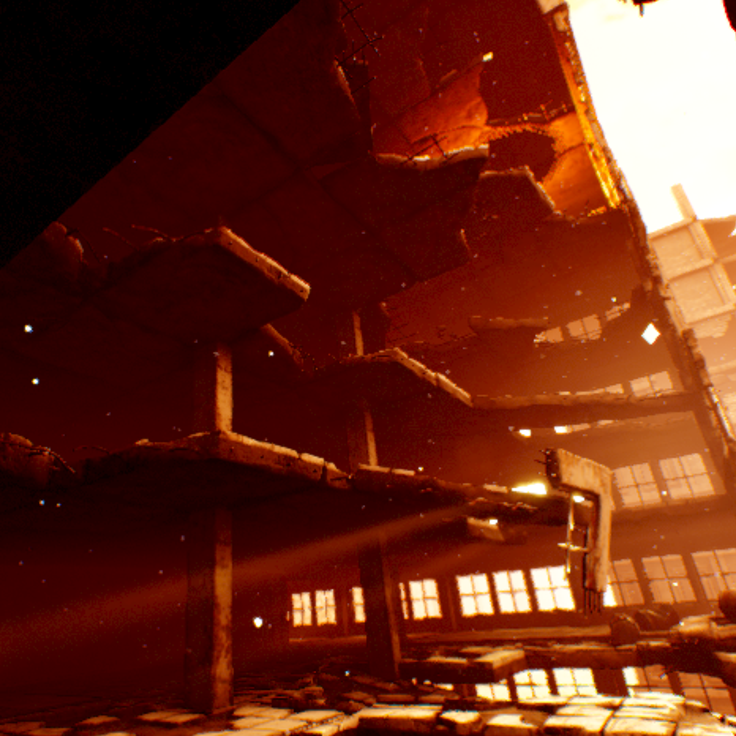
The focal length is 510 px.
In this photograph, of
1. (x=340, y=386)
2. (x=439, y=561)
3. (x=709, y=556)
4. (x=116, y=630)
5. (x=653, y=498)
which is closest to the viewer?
(x=340, y=386)

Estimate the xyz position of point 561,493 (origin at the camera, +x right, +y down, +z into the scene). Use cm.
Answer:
(698, 463, 1923)

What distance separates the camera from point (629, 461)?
61.1 feet

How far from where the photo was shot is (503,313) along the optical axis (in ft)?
70.9

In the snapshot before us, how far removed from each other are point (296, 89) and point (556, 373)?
51.2 ft

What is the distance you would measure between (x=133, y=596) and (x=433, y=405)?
401 inches

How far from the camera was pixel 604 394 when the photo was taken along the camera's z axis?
13.5 meters

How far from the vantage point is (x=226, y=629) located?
717 cm

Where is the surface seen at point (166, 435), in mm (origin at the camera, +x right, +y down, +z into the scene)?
(-5446, 1815, 13064)

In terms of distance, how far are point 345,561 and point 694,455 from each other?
21588mm

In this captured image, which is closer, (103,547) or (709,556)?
(103,547)

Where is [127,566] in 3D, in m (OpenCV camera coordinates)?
(-7.07, 5.81, 13.98)

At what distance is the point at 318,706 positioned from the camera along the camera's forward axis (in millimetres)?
6174

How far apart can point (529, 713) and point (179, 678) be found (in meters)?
7.41

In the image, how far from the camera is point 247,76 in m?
7.84

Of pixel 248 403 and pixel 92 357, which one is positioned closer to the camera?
pixel 92 357

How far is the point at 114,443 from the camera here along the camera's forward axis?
13.2 meters

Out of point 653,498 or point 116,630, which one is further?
point 653,498

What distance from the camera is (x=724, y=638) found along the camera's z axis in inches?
362

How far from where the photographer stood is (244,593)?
57.2 feet

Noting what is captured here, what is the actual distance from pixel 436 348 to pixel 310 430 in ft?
18.3

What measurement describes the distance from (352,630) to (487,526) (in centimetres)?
1307

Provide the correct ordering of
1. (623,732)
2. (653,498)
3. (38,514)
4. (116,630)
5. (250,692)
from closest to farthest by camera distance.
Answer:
1. (623,732)
2. (38,514)
3. (250,692)
4. (116,630)
5. (653,498)
